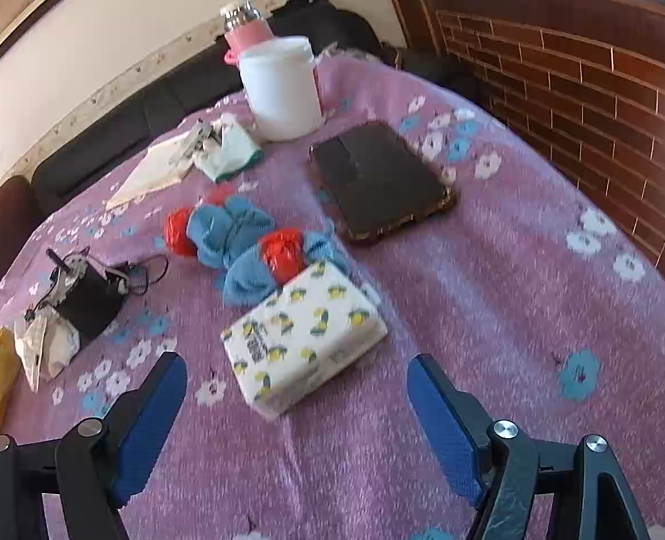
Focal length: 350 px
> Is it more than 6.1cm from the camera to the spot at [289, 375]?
yes
